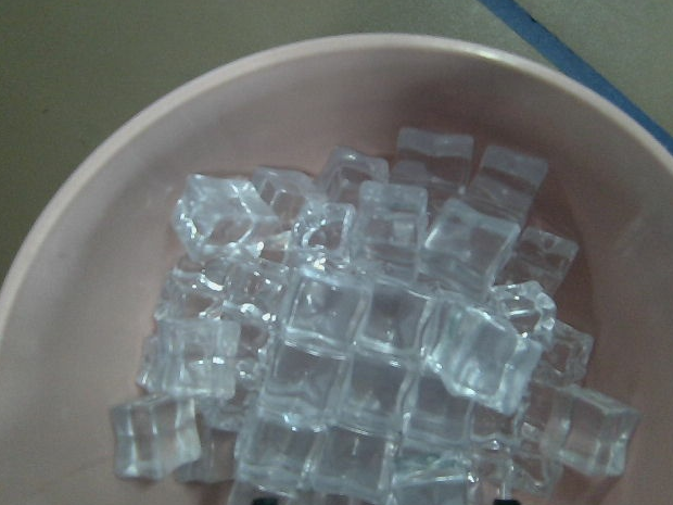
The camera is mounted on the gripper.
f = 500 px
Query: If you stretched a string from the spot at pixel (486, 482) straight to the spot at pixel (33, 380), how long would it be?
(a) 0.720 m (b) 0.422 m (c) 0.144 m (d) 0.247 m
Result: (c)
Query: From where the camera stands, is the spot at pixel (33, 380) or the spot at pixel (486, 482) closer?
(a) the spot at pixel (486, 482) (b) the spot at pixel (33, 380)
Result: (b)
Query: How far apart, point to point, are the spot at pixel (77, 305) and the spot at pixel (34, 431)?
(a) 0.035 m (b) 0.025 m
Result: (a)
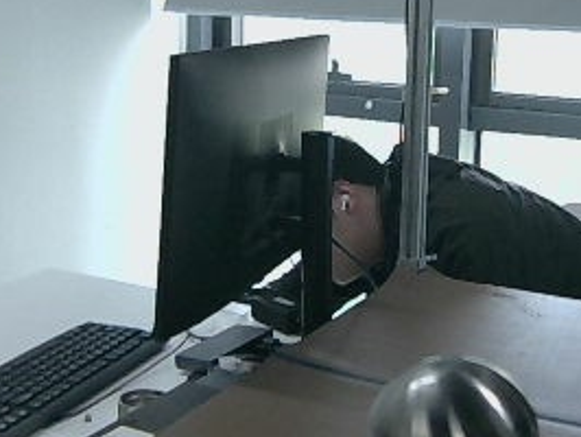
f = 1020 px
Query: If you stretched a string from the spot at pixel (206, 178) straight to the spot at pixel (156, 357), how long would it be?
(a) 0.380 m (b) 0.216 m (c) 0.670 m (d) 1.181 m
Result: (a)
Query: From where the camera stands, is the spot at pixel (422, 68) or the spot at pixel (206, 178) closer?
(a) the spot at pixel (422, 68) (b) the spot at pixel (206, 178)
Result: (b)
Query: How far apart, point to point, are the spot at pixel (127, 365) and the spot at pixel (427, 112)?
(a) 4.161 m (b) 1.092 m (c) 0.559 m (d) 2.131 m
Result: (c)
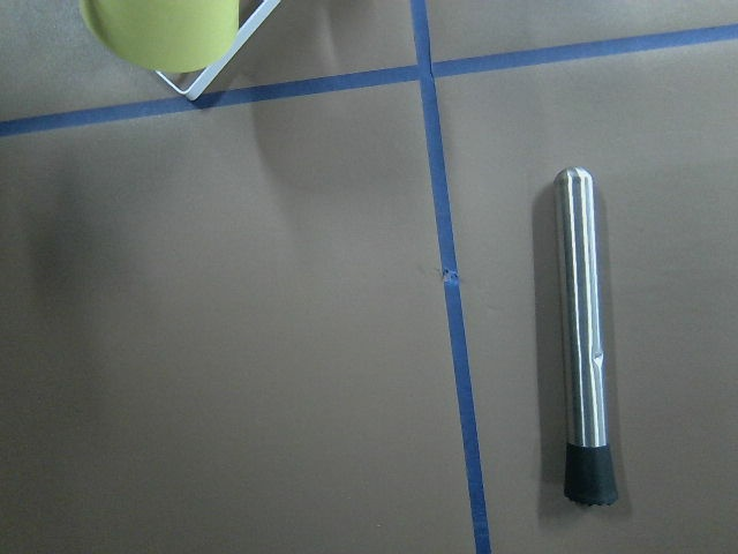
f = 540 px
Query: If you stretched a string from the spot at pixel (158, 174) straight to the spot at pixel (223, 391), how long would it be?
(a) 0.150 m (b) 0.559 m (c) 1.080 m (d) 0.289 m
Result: (a)
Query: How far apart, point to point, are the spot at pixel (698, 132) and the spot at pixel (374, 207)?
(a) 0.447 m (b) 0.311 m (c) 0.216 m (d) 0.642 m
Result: (c)
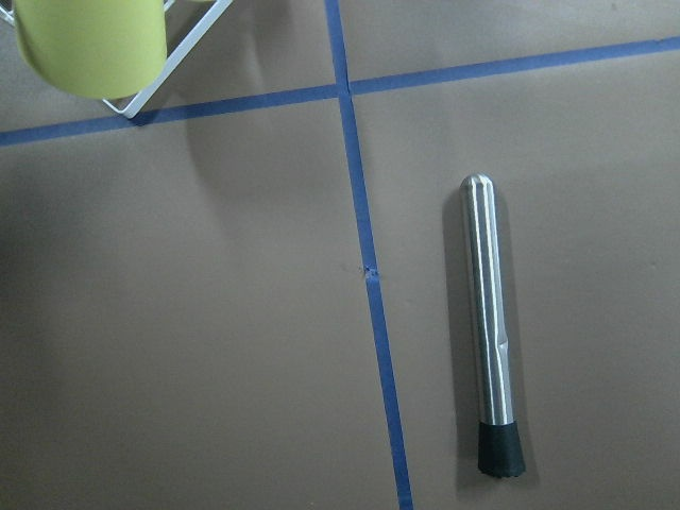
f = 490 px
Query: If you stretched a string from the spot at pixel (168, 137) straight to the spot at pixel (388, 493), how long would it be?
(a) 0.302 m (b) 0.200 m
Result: (a)
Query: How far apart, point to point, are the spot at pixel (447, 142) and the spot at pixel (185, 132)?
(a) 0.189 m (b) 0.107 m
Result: (a)
